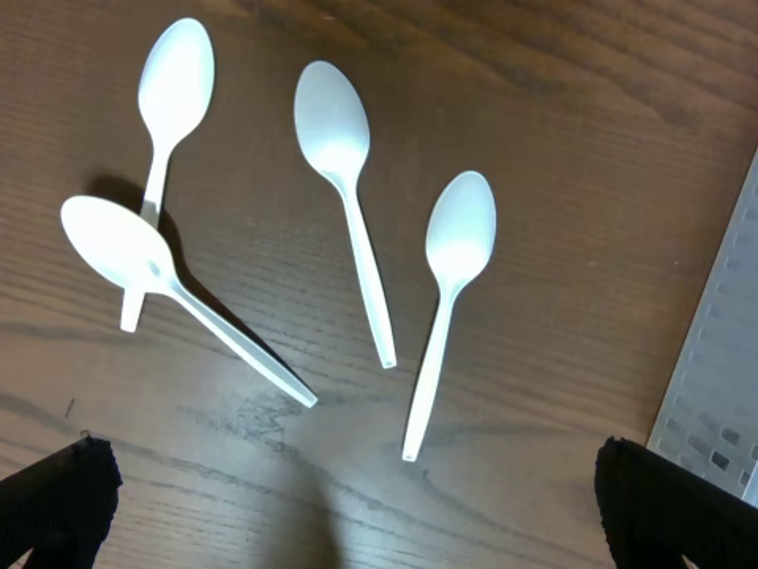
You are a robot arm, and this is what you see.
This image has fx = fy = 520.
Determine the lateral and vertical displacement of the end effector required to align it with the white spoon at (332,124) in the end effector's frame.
left by 9 mm, up by 30 mm

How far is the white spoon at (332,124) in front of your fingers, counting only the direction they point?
205 mm

